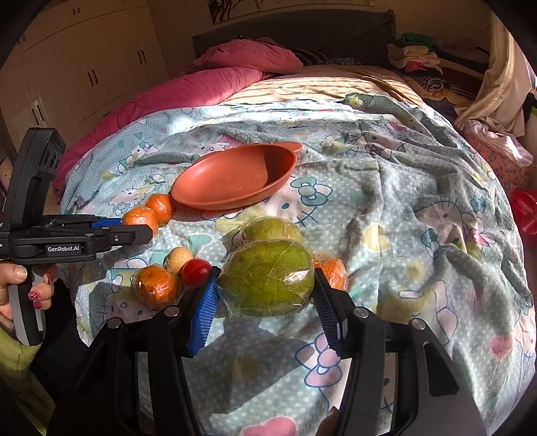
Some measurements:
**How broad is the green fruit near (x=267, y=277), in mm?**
About 50 mm across.

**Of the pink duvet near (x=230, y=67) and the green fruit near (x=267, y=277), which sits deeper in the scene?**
Looks like the pink duvet.

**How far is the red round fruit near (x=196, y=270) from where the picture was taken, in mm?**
I'd estimate 164 mm.

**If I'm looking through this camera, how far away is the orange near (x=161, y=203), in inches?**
The orange near (x=161, y=203) sits about 8.7 in away.

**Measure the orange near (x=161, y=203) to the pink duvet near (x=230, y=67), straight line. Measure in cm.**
It's about 85.3 cm.

